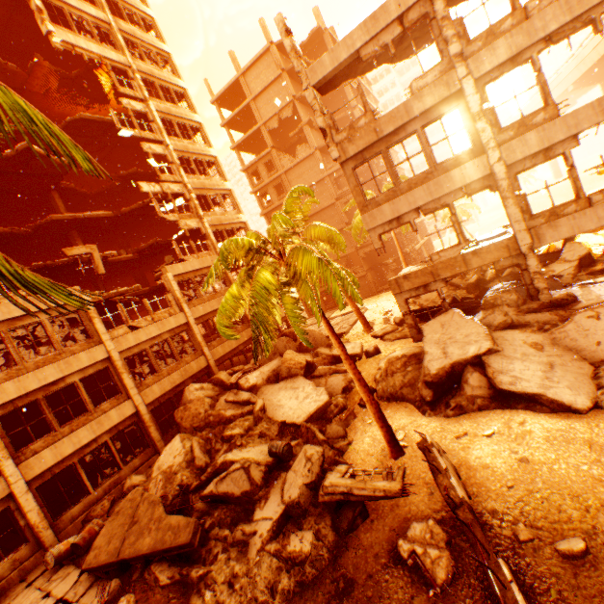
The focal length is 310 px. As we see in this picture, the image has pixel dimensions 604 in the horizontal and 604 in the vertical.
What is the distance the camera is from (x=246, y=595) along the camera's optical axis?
7294mm

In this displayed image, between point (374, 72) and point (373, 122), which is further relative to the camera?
point (374, 72)

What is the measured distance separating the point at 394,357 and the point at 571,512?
7.85 m

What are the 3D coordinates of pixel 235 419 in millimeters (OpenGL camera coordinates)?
(-3022, -5337, -14005)

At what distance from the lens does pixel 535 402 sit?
832cm

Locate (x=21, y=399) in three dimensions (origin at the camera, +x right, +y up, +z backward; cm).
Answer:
(-1097, -380, -1207)

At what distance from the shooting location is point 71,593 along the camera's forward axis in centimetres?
885

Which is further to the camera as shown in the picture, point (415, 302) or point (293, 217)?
point (415, 302)

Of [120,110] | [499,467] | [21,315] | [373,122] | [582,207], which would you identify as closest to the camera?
[499,467]

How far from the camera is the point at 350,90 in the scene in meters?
37.0

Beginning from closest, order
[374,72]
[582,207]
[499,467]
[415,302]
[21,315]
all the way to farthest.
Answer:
[499,467]
[582,207]
[21,315]
[415,302]
[374,72]

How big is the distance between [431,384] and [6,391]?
1561 cm

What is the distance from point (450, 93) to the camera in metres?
10.6

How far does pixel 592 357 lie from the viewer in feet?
28.2

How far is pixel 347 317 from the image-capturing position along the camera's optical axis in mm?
29008

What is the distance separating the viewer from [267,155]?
1534 inches

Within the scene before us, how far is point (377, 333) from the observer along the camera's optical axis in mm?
18788

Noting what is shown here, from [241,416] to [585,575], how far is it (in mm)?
11740

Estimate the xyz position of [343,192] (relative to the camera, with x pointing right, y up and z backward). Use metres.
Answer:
(4.82, 12.80, -35.92)

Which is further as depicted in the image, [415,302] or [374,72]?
[374,72]

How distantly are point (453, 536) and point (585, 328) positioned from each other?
724 centimetres

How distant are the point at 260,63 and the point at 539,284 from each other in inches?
1551

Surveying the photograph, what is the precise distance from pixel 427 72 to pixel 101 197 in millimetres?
25813
